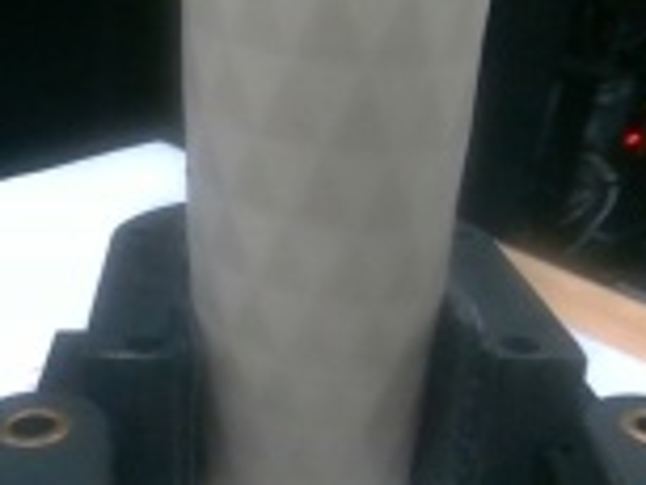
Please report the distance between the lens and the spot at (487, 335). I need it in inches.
About 3 inches from the camera.

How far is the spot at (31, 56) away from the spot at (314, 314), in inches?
50 inches

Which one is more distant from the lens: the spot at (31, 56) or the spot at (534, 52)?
Probably the spot at (534, 52).

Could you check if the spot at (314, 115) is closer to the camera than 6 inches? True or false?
true

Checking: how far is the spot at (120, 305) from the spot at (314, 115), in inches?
Best guess: 1 inch.

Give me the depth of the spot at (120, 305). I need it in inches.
Around 3 inches.

